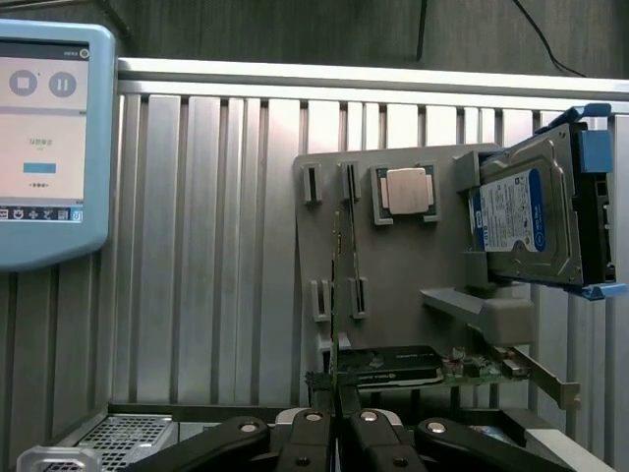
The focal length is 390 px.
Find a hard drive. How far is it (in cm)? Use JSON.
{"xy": [538, 208], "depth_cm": 26.9}
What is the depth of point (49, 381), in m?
0.37
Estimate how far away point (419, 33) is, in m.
1.22
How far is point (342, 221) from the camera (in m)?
0.38
